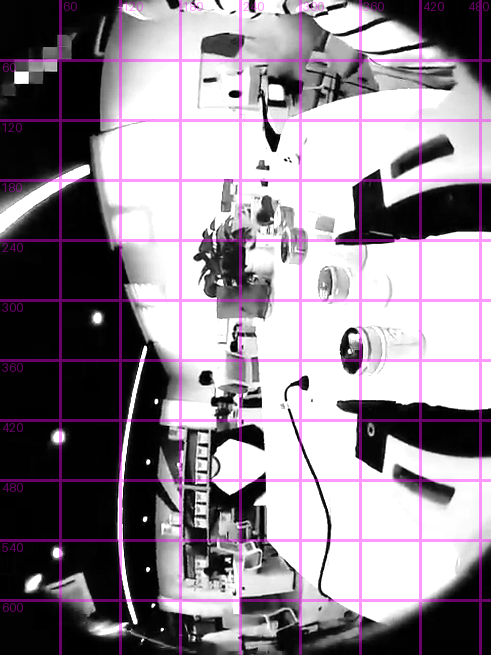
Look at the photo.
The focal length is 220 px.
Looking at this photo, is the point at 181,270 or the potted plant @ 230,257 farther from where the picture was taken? The point at 181,270
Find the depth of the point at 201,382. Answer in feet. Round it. 9 feet
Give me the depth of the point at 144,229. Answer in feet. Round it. 8 feet
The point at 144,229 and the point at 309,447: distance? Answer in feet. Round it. 9 feet
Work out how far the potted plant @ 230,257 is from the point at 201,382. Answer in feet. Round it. 8 feet
